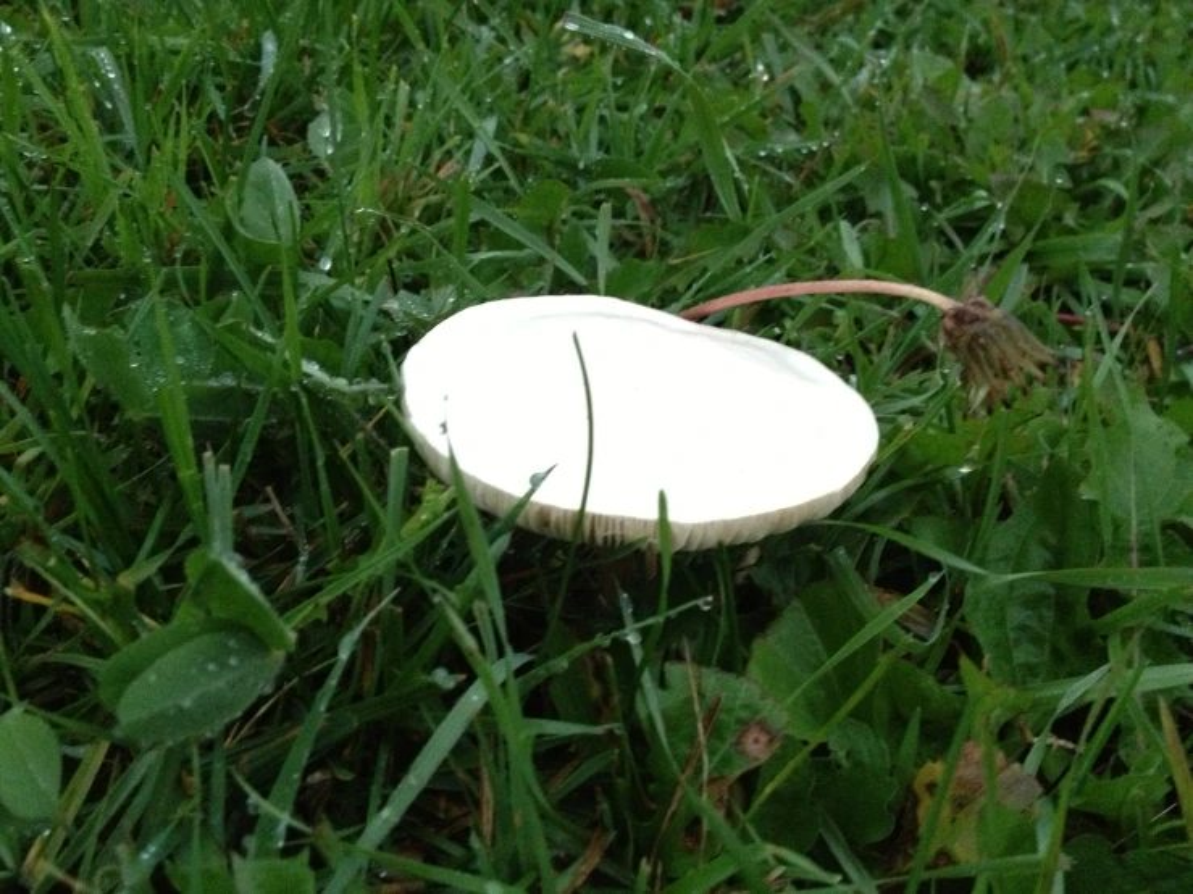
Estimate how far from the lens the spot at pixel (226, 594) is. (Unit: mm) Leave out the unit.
231
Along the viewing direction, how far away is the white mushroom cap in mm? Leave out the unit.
266
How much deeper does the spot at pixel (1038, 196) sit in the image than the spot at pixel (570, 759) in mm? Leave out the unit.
139
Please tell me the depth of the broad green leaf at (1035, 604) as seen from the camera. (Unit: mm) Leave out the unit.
280
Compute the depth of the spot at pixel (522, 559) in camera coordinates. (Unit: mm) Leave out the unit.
281
